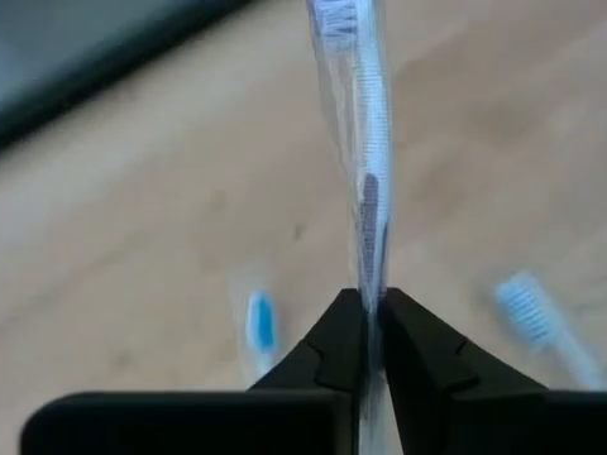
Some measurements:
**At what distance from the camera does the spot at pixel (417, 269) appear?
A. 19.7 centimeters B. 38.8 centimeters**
A. 19.7 centimeters

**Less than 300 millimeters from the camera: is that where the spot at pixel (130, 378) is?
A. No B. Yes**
B. Yes

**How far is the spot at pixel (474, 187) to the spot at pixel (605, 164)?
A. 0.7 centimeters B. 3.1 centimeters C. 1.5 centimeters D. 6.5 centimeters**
D. 6.5 centimeters

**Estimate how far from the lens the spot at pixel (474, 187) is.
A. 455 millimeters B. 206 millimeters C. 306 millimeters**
B. 206 millimeters

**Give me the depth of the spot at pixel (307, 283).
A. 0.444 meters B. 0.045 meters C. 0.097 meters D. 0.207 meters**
D. 0.207 meters

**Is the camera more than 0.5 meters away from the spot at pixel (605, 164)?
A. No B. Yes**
A. No

